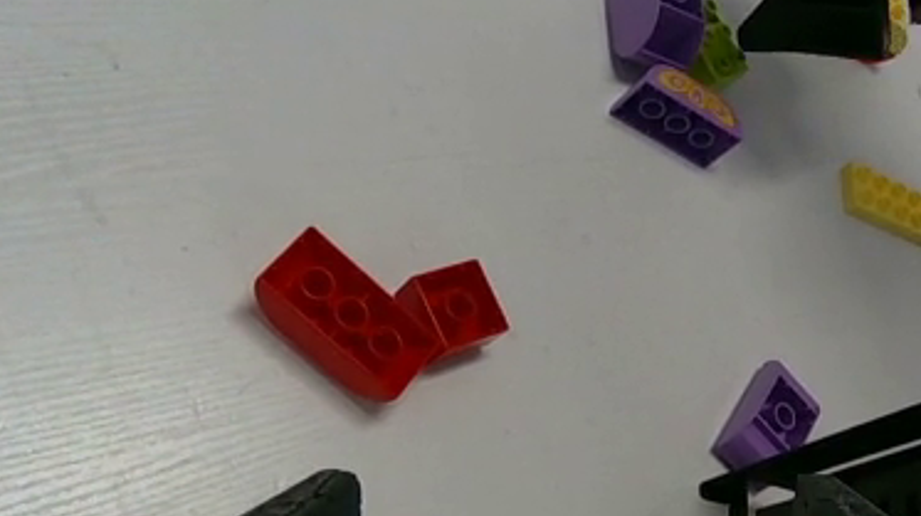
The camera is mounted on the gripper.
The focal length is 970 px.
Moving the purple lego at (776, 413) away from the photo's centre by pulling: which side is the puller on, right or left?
right
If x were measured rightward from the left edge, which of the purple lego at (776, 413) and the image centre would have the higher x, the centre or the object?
the object
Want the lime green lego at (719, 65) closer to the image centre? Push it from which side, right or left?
right
